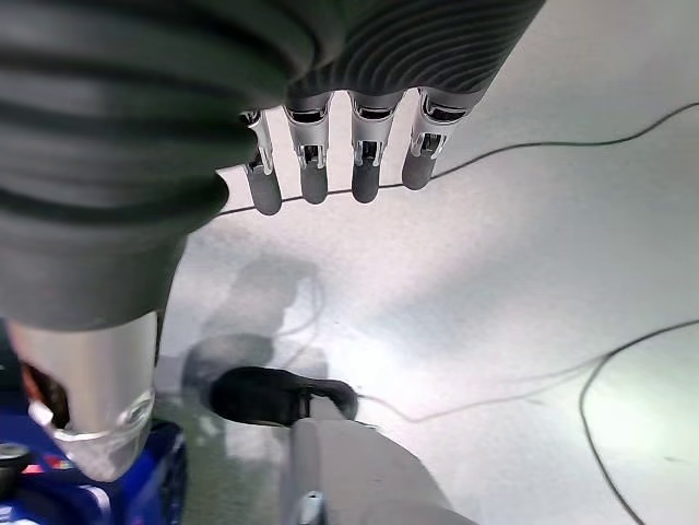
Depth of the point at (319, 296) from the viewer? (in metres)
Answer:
0.542 m
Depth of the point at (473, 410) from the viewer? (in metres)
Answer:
0.550 m
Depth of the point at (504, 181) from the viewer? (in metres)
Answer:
0.597 m
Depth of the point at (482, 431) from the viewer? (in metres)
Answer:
0.552 m
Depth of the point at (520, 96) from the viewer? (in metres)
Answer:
0.620 m
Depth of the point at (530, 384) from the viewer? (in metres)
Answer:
0.565 m
